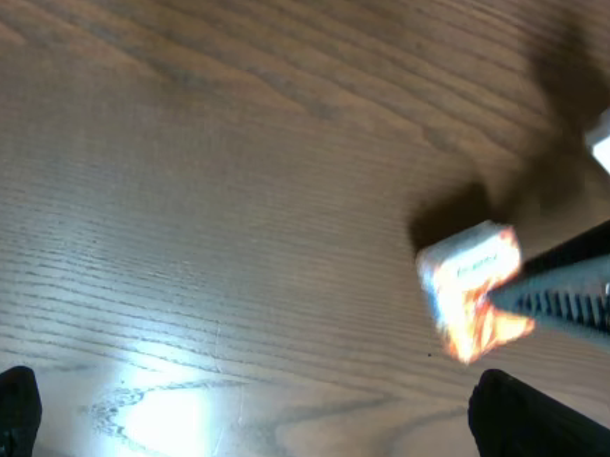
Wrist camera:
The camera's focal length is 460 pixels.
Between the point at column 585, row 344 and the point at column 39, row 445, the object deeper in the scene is the point at column 585, row 344.
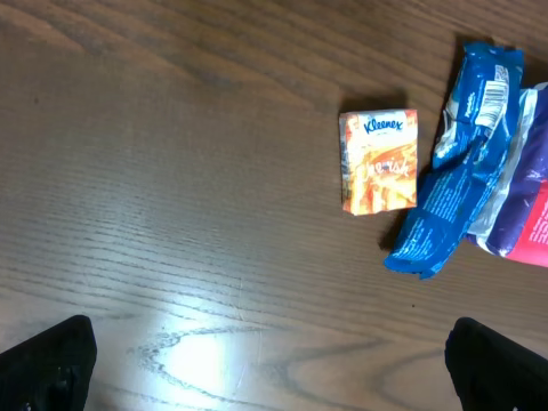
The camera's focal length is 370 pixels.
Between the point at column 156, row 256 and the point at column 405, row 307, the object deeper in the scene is the point at column 405, row 307.
